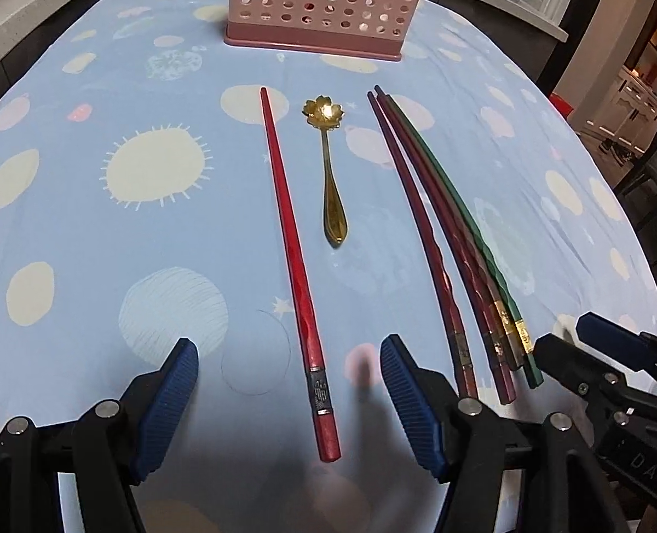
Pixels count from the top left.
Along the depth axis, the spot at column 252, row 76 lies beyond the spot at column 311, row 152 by 0.032 metres.
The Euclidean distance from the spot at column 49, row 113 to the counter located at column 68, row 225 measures 0.123 metres.
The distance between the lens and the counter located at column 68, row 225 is 0.140 metres.
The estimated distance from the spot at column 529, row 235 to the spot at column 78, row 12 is 0.667 metres.
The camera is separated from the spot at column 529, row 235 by 0.213 metres.
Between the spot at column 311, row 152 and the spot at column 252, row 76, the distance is 0.099 metres.
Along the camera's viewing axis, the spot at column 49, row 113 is 0.171 metres out.
